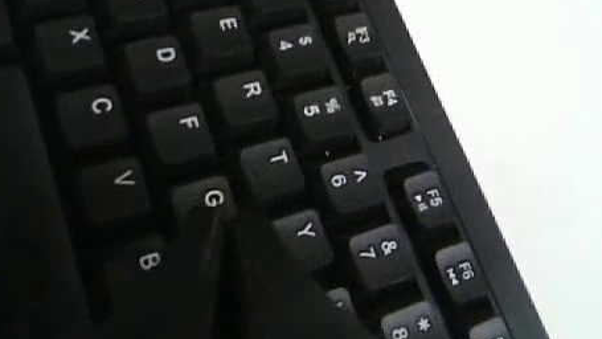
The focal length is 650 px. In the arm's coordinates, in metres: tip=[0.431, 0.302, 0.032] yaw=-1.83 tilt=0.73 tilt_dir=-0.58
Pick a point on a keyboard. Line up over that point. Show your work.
Keyboard: at (115, 23)
Going straight down, the gripper lands at: (189, 295)
Gap right in the image ~ -0.020 m
Gap up in the image ~ 0.065 m
Image right, in the arm's axes = (cos(yaw), sin(yaw)) = (cos(-1.83), sin(-1.83)) = (-0.256, -0.967)
Image up, in the arm's axes = (-sin(yaw), cos(yaw)) = (0.967, -0.256)
Move = gap right * image right + gap up * image up = -0.020 * (-0.256, -0.967) + 0.065 * (0.967, -0.256) = (0.068, 0.003) m
Goal = tip + move = (0.431, 0.302) + (0.068, 0.003) = (0.499, 0.305) m
Length of the move = sqrt(0.068**2 + 0.003**2) = 0.068 m
Lined up already (within 0.02 m)? 0.068 >= 0.02, so no
